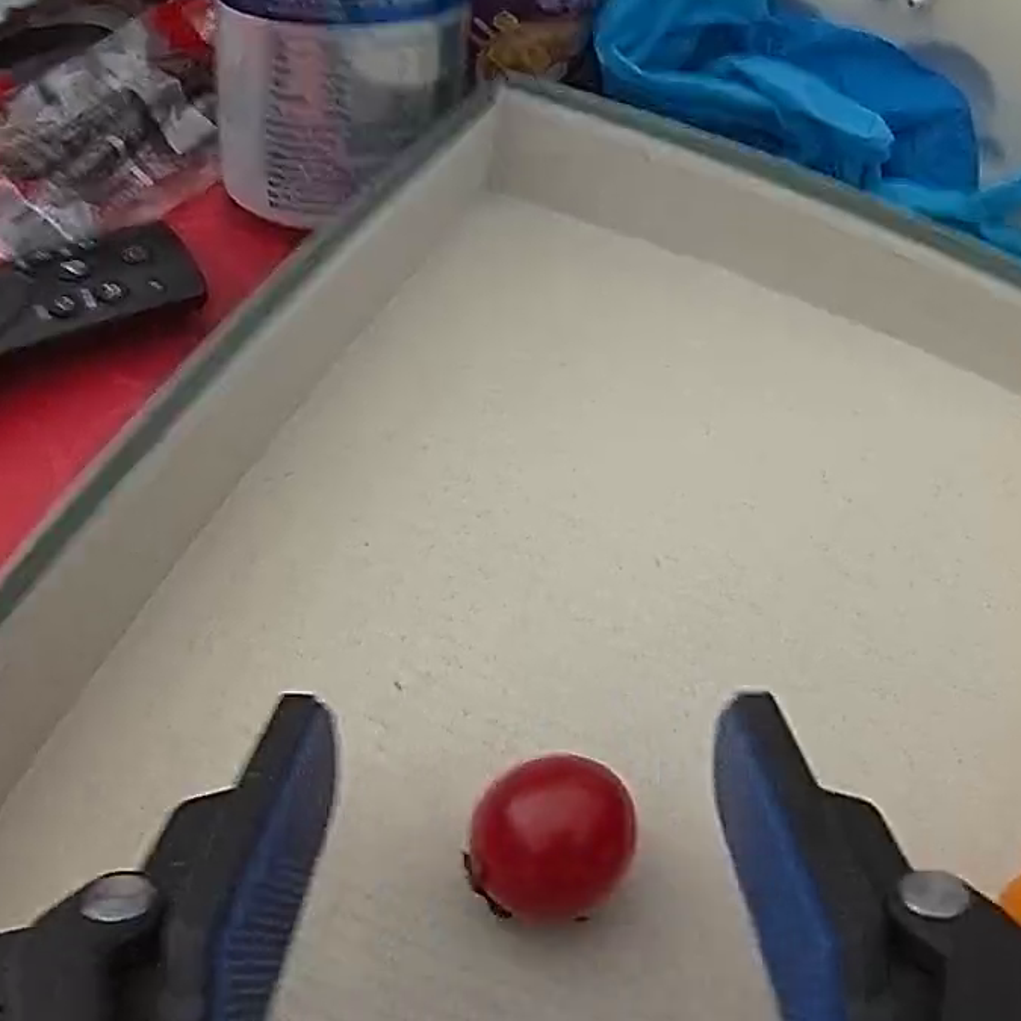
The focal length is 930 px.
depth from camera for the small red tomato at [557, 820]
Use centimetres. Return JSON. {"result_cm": 12.3}
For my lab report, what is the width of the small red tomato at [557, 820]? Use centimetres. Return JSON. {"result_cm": 2.4}
